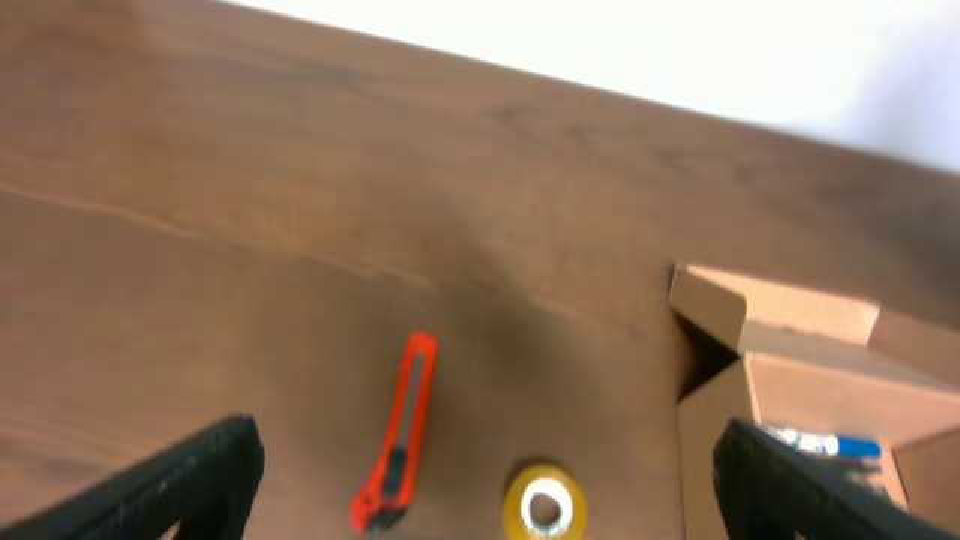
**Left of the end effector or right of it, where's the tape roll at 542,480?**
Right

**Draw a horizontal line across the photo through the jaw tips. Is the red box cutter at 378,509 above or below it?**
Below

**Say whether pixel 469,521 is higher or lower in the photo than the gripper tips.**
Lower

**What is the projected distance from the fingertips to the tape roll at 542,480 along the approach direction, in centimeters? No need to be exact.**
About 17 centimeters

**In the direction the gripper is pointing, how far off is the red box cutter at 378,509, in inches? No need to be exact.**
About 6 inches

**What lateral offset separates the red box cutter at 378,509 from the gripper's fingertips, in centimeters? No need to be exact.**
7 centimeters left

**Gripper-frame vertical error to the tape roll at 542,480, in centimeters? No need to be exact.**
21 centimeters down

